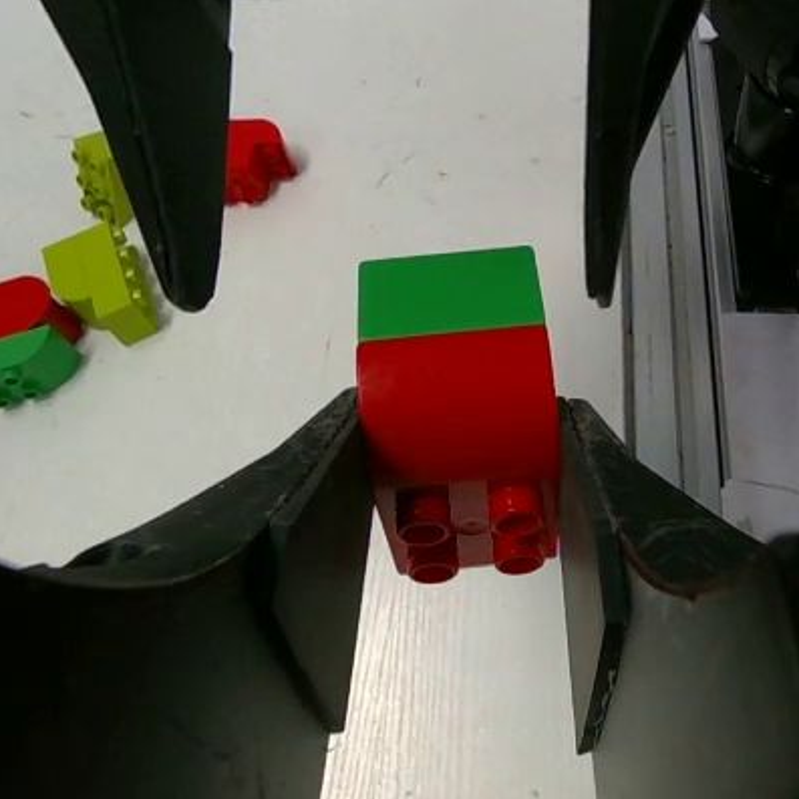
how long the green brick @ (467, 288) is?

That's around 0.031 m.

